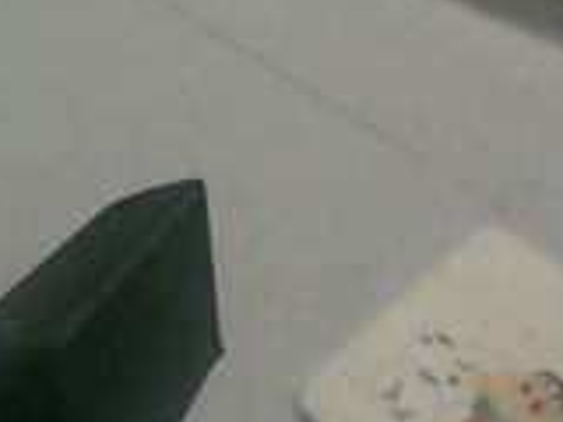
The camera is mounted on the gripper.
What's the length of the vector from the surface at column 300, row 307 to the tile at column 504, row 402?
around 5.1 cm
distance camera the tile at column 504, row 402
around 13.9 cm
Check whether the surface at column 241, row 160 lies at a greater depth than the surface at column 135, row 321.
yes
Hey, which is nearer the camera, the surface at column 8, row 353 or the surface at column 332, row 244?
the surface at column 8, row 353
